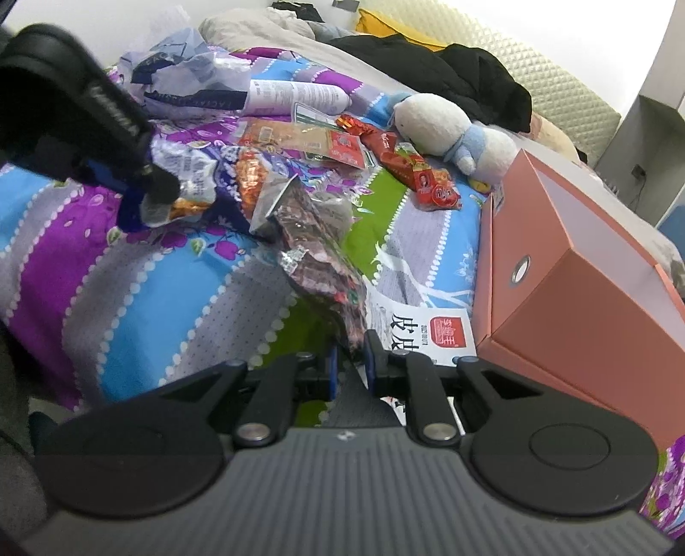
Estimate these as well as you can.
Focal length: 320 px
**Quick one: pixel (263, 30) nearer the lens than pixel (376, 268)?**
no

**does pixel (167, 284) exceed 13 cm in distance from the camera**
yes

**Depth check: is pixel (403, 71) in front of pixel (96, 139) from the camera's point of view?**
no

**What depth would a depth sensor at the camera report for pixel (411, 268)?**
It's 28.5 cm away.

